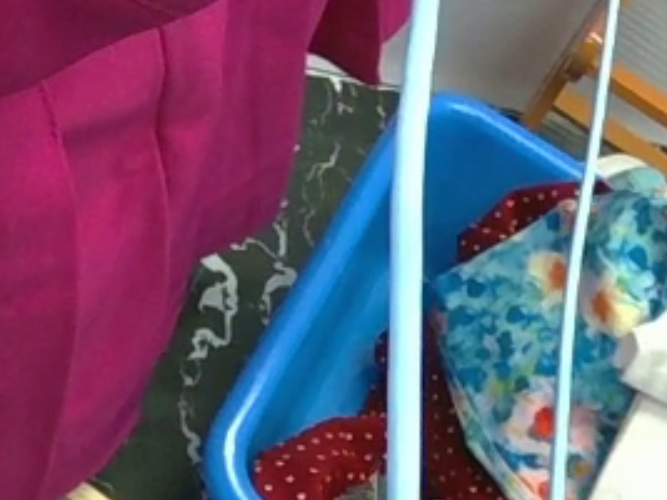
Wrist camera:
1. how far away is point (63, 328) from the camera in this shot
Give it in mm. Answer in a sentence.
The distance between the lens and point (63, 328) is 342 mm.
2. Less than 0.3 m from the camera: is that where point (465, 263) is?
no
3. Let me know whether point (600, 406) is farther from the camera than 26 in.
no
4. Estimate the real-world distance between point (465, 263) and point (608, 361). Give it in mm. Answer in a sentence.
Point (608, 361) lies at a distance from point (465, 263) of about 107 mm.
